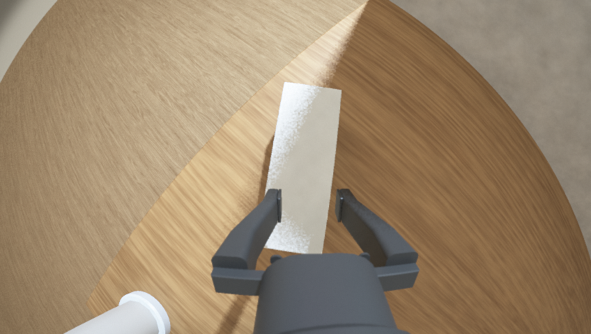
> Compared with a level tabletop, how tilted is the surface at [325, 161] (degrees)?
0
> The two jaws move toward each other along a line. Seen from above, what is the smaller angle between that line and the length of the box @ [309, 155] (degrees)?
82
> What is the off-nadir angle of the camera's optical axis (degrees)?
10
